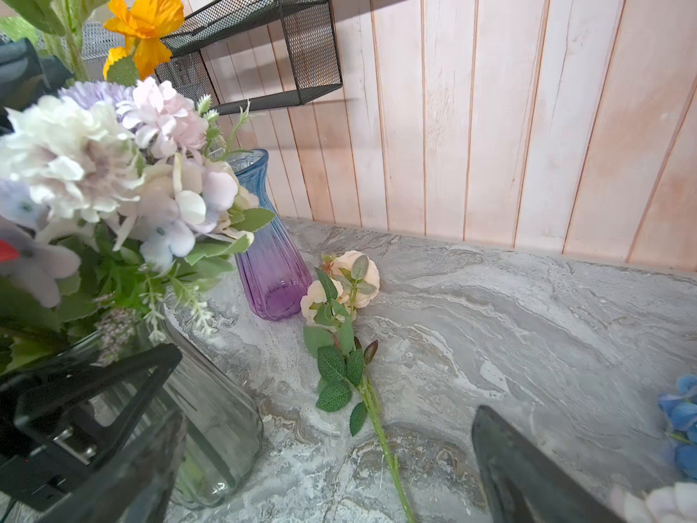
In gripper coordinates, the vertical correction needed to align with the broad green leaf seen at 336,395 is 19.5 cm down.
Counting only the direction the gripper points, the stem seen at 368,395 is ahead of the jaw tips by 15.2 cm.
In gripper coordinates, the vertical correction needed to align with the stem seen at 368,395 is 17.4 cm down.
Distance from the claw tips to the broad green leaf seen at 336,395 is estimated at 25.8 cm.
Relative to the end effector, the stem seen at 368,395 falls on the right.
